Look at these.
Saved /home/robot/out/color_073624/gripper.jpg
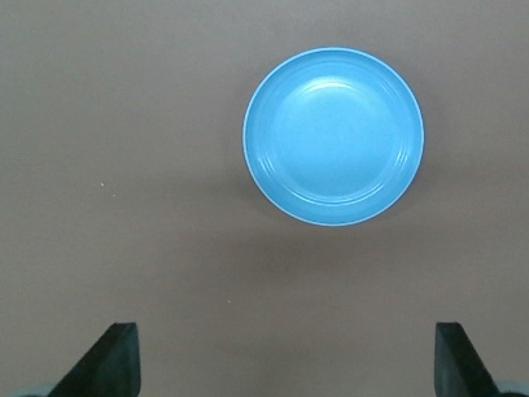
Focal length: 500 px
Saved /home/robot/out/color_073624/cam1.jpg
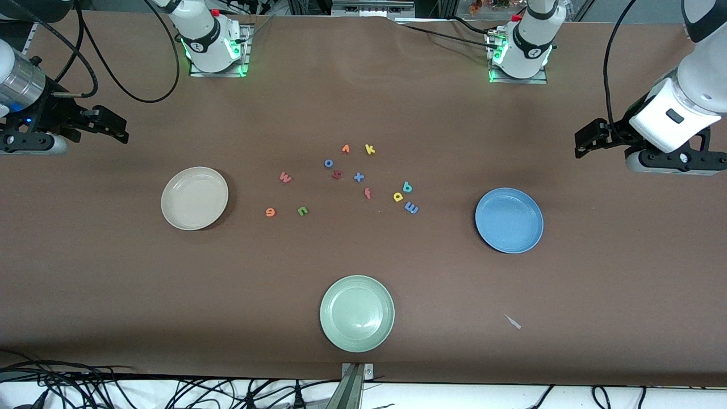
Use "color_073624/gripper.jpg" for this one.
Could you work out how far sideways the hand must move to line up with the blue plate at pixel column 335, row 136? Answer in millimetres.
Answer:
26 to the right
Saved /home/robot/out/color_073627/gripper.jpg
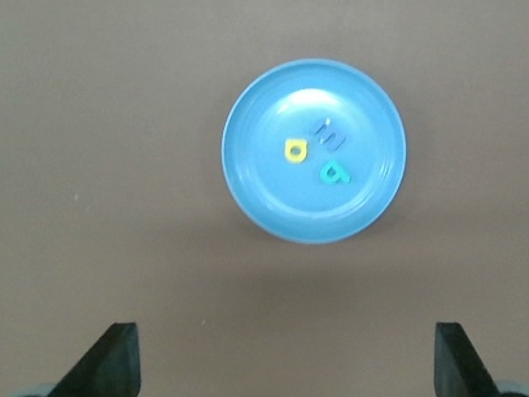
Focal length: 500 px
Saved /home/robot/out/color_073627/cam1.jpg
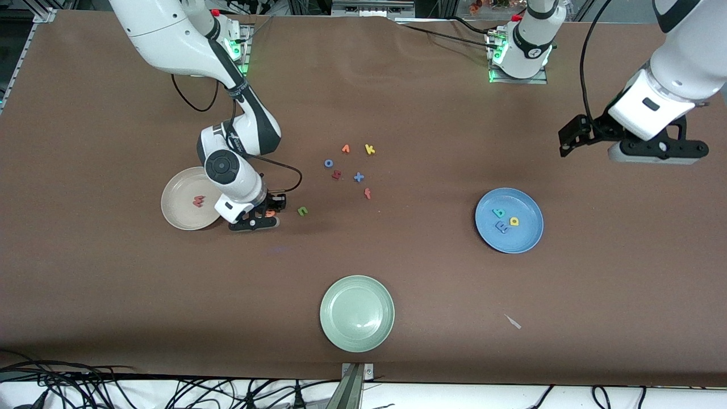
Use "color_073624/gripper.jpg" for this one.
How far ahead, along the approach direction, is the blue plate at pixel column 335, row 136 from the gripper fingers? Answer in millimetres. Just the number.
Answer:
405
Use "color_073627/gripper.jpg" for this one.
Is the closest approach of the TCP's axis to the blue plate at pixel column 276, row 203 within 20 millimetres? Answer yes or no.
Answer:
No.
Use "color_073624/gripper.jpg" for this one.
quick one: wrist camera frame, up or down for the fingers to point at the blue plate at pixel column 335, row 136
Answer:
up
